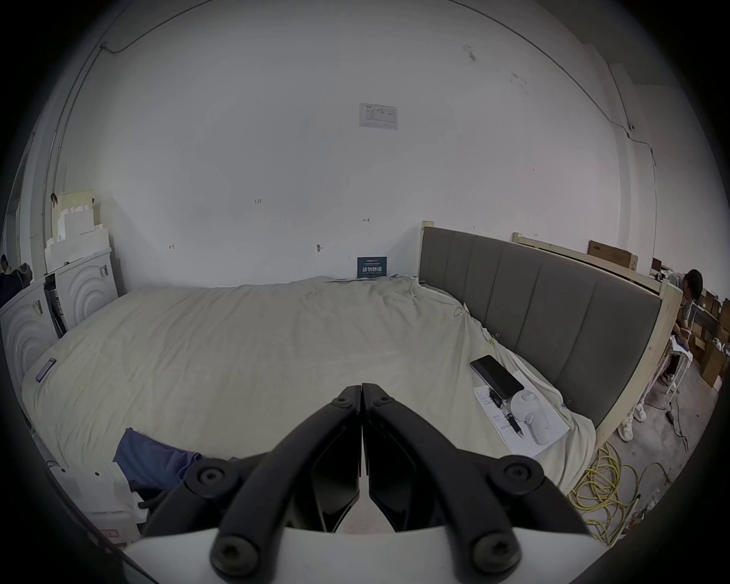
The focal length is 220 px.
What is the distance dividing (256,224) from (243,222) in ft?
0.274

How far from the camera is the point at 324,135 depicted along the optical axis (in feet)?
3.186

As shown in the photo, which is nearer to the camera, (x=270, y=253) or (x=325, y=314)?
(x=325, y=314)

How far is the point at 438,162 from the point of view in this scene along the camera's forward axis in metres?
1.122

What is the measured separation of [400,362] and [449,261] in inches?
21.74

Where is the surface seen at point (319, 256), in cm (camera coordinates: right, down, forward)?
(-26.3, -20.8, 120.4)

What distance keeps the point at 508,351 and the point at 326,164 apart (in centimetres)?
118.1

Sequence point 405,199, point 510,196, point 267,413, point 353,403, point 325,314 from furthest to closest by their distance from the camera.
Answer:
1. point 510,196
2. point 405,199
3. point 325,314
4. point 267,413
5. point 353,403

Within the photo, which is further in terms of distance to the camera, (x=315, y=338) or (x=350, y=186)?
(x=350, y=186)

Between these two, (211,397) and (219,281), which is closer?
(211,397)

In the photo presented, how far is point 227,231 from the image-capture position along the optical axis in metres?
1.048

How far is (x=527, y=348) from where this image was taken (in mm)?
451

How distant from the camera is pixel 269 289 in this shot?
1032 millimetres

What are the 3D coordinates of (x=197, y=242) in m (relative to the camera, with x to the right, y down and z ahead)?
(-1.009, -0.304, 1.024)

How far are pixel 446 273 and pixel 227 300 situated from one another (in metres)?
1.003

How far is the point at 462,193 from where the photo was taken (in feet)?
3.989

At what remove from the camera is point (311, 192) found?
107.6 cm

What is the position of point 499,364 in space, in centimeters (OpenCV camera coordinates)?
(35.0, 18.8, 47.5)

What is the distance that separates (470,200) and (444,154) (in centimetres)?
34.5

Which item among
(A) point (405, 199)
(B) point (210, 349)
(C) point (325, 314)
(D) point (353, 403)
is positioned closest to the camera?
(D) point (353, 403)

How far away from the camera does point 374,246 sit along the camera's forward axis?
124.4 centimetres

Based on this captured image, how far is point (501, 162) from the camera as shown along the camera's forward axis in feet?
3.848

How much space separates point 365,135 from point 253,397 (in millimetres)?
1289
